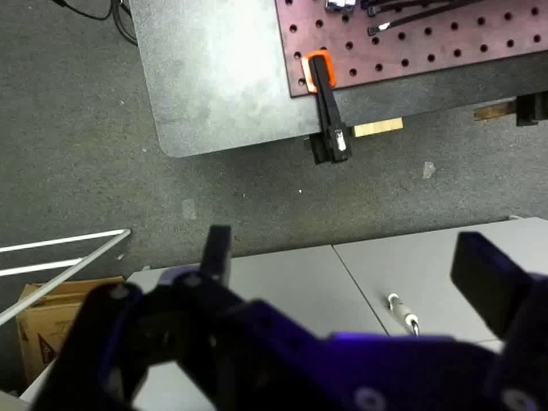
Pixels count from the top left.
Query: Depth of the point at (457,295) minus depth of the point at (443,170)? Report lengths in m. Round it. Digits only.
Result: -0.6
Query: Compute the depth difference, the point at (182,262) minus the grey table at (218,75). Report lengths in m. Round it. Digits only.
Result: 1.1
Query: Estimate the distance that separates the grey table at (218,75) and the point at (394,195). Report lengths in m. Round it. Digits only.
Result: 1.2
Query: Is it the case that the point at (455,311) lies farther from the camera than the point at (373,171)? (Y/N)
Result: N
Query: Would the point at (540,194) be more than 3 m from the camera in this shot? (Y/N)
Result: N
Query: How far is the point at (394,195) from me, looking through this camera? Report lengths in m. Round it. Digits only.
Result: 1.5
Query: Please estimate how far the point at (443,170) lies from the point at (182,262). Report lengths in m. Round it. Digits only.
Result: 1.0
